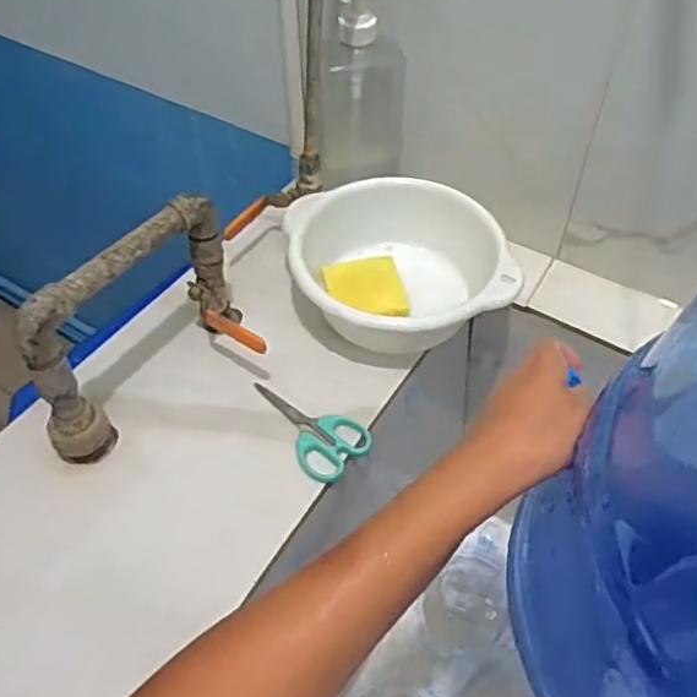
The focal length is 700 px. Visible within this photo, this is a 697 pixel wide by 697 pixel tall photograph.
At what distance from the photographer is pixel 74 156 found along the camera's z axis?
1.68 metres

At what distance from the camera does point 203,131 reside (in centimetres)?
98.7

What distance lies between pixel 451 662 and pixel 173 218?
637 mm

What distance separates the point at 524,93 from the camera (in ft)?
2.15

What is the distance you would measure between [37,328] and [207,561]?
0.35 meters

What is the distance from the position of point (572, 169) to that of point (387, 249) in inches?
8.16

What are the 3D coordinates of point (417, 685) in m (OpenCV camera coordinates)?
(0.083, 0.398, 0.875)

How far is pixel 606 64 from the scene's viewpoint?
1.950 feet

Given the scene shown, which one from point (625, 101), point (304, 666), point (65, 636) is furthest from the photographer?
point (65, 636)

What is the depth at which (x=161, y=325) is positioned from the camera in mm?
715

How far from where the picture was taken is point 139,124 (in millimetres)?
1078

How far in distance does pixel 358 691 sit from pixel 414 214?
57.3 centimetres

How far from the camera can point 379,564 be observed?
34.6cm

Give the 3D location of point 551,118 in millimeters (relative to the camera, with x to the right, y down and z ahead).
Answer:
(196, -222, 655)

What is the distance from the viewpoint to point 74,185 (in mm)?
1737

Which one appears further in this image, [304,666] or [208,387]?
[208,387]

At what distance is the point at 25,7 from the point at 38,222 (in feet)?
2.09

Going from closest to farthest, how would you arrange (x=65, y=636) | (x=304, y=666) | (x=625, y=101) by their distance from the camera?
(x=304, y=666) → (x=625, y=101) → (x=65, y=636)

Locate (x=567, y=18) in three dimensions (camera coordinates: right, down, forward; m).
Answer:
(0.195, -0.294, 0.598)

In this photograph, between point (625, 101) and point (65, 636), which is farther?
point (65, 636)

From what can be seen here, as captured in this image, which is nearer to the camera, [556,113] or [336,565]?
[336,565]

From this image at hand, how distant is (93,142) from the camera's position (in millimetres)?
1632

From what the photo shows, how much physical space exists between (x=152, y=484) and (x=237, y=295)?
0.20 metres
